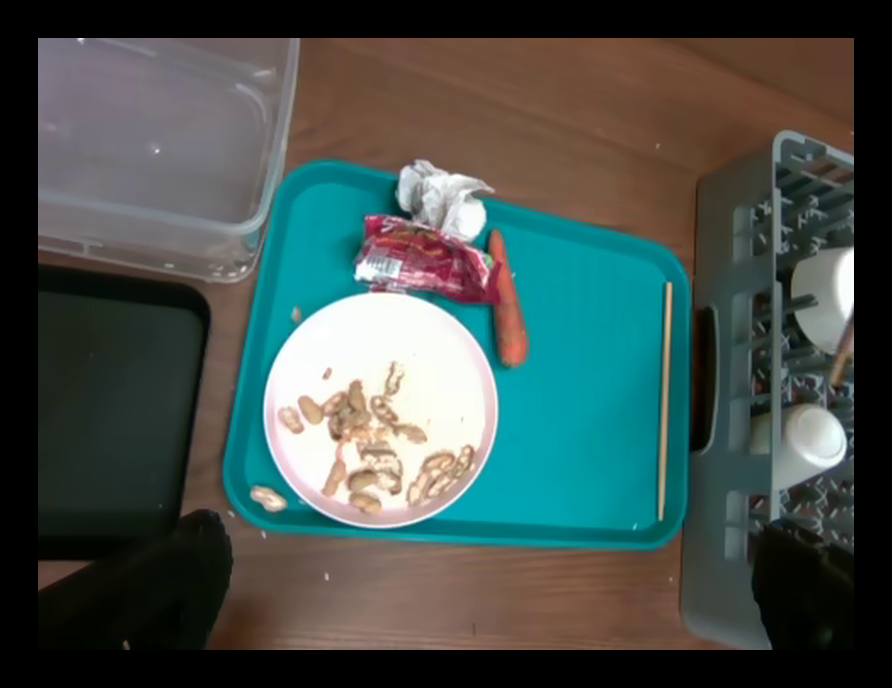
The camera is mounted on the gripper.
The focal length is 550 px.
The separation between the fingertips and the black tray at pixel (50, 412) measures 41.9 cm.
